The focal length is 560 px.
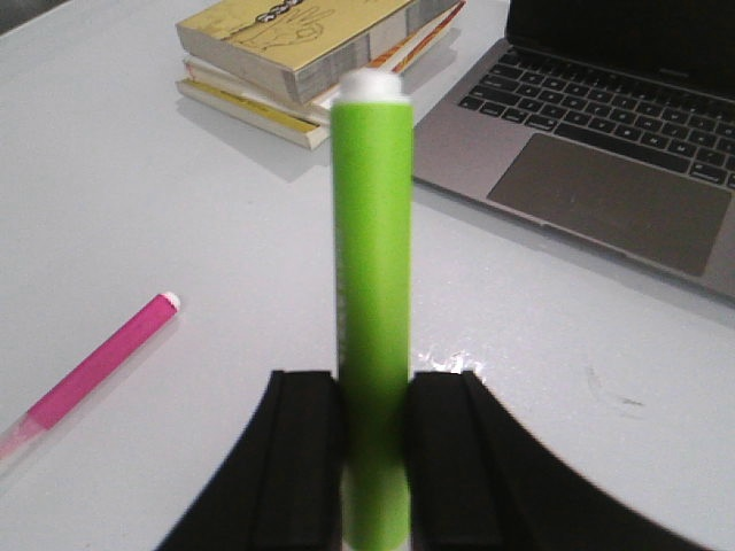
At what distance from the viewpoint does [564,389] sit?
30.1 cm

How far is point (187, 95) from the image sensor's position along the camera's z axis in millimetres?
501

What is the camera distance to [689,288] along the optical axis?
34.0cm

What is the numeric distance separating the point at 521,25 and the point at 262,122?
0.817 ft

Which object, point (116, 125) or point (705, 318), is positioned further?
point (116, 125)

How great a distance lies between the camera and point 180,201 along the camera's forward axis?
41.7 centimetres

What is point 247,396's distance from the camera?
0.31 metres

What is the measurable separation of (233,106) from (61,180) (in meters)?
0.14

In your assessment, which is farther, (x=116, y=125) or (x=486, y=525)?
(x=116, y=125)

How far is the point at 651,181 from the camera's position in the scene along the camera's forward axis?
387 mm

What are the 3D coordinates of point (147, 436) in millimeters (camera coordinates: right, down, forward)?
(-113, 91, 299)

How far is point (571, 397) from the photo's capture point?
0.978 feet

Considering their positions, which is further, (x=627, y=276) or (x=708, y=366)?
(x=627, y=276)

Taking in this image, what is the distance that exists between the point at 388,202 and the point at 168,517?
0.24 meters

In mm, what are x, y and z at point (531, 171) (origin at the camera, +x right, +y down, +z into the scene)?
(119, -64, 402)

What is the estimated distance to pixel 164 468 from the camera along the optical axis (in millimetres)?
287

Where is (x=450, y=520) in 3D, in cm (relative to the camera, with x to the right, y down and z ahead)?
(1.2, 3.5, 7.8)

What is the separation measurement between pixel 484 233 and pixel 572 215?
58mm

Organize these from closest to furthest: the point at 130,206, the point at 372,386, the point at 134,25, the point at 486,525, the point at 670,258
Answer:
the point at 486,525, the point at 372,386, the point at 670,258, the point at 130,206, the point at 134,25

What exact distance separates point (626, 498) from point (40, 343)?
0.33 m

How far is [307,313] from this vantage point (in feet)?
1.13

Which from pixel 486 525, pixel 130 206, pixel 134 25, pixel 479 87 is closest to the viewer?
pixel 486 525
